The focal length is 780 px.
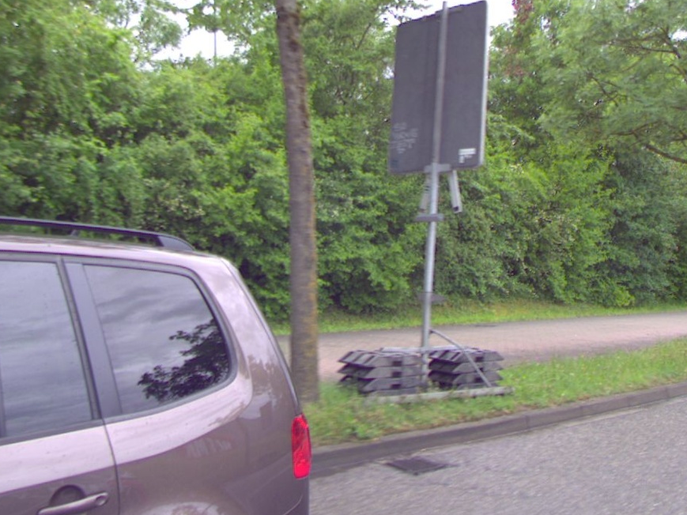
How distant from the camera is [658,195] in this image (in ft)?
89.6

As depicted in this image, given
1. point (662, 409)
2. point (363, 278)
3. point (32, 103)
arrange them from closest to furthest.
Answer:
point (662, 409) → point (32, 103) → point (363, 278)

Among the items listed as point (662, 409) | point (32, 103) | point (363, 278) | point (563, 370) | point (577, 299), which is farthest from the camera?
point (577, 299)

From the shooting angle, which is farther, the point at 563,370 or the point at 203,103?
the point at 203,103

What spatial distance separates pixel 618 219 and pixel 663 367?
15619 mm

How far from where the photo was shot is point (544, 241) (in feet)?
77.4

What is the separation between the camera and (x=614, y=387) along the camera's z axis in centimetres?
935

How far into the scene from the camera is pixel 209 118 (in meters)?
15.5

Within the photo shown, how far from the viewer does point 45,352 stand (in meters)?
3.03

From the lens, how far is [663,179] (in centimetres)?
2951

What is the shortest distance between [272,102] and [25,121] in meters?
5.03

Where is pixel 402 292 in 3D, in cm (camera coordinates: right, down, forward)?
(147, 87, 2018)

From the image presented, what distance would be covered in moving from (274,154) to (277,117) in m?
1.16

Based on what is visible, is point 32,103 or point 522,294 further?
point 522,294

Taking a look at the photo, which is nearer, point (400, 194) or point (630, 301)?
point (400, 194)

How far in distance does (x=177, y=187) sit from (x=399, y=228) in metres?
6.39

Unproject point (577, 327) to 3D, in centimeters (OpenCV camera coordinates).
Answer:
(504, 146, 1731)

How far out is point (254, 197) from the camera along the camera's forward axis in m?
15.5

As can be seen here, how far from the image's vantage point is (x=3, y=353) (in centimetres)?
296

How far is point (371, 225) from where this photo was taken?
1876cm

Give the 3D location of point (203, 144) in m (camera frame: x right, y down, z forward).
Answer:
(-2.58, -2.00, 14.35)

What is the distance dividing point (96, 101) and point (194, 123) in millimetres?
2186

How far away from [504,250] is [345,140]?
6.64 metres
